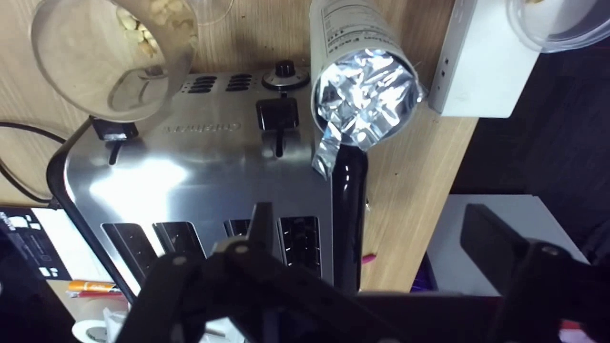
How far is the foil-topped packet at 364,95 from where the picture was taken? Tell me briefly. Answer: 21.4 centimeters.
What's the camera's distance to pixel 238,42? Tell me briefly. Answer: About 39.7 centimeters from the camera.
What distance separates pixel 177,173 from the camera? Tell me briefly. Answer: Estimated at 28.6 centimeters.
